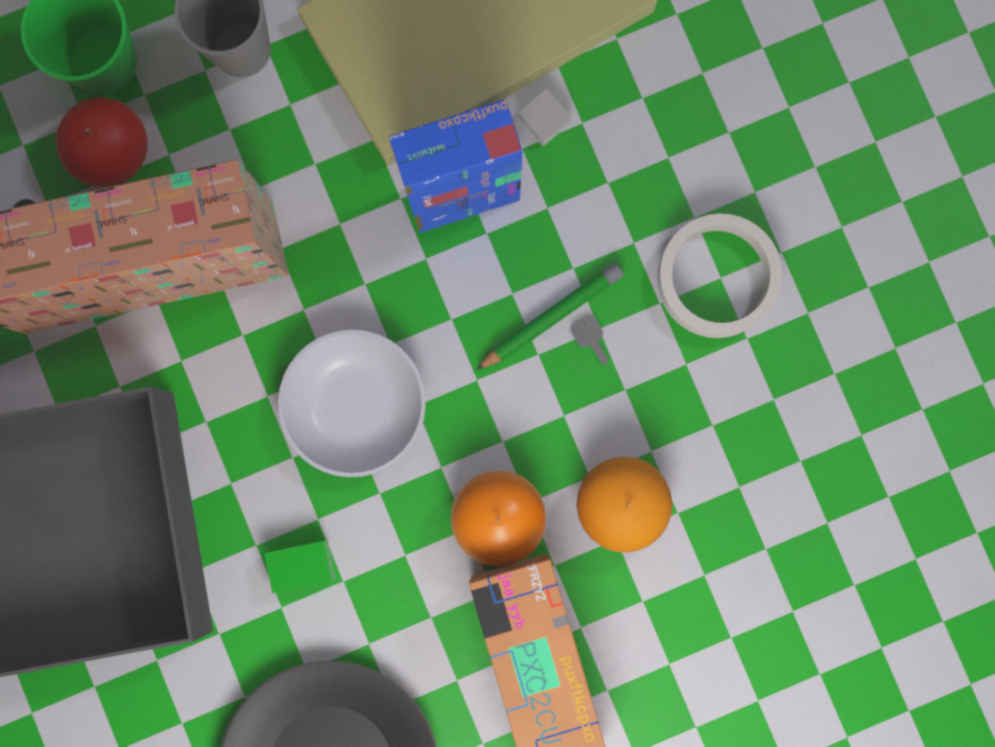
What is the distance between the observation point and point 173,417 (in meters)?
1.17

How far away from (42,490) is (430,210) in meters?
0.38

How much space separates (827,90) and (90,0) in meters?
0.58

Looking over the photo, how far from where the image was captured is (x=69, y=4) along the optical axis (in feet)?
3.79

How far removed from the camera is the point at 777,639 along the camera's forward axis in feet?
3.83

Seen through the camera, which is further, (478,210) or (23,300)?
(478,210)

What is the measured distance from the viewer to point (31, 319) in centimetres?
112.7

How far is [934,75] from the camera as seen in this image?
120.0 centimetres

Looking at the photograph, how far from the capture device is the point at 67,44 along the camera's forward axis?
1.19m

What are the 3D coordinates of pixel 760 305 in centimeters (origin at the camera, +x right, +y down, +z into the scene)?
(20.3, -5.2, 116.2)

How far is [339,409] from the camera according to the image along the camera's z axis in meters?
1.18

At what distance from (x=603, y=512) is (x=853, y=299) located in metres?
0.27

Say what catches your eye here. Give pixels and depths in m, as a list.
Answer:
- cup (226, 33): 1.200 m

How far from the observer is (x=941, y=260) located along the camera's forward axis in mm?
1188

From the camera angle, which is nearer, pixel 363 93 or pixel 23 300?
pixel 23 300

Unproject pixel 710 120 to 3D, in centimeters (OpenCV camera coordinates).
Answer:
(16.9, -20.0, 119.8)

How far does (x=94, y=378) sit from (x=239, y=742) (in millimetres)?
303
